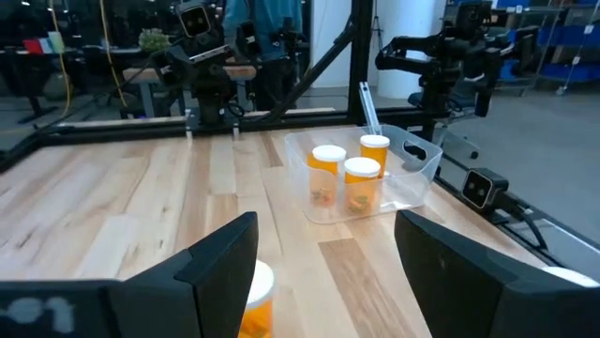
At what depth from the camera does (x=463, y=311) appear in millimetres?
68

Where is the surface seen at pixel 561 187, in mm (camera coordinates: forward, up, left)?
(2073, -105, -1787)

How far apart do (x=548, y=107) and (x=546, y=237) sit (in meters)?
4.678

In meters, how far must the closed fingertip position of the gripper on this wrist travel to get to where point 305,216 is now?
0.312

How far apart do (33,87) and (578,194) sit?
17.545ft

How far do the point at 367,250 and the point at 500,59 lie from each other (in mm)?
614

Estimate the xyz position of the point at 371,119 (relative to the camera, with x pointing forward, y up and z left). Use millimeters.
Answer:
(719, 124, -164)

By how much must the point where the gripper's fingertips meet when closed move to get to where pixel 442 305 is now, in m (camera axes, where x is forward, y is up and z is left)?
(-0.033, -0.015, -0.025)

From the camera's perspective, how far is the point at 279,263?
0.336 metres

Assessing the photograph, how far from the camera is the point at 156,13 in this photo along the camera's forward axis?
3.550m

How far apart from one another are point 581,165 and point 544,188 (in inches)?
24.95

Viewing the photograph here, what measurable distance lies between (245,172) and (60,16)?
4299 mm

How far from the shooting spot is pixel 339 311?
27.9cm

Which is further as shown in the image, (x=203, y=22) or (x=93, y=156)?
(x=93, y=156)

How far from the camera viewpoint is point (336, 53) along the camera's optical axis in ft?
2.373

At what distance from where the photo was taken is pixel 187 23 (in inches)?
20.17

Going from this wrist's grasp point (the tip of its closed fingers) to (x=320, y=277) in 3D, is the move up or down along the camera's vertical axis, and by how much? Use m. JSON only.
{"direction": "down", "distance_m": 0.091}

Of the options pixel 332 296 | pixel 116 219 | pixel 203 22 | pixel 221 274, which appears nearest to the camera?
pixel 221 274

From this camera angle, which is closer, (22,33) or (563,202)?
(563,202)

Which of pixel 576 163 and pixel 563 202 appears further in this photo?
pixel 576 163

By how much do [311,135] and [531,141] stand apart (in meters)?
3.064

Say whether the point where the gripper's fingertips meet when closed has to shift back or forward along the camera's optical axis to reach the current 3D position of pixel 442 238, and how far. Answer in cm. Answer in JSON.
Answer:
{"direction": "back", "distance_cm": 3.1}

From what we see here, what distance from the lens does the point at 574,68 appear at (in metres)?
3.969

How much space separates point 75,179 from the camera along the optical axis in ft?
1.678

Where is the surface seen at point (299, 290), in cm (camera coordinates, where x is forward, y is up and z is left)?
(30.2, -11.8, 0.3)

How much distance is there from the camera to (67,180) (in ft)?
1.666

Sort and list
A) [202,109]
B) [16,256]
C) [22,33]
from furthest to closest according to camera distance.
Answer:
[22,33] → [202,109] → [16,256]
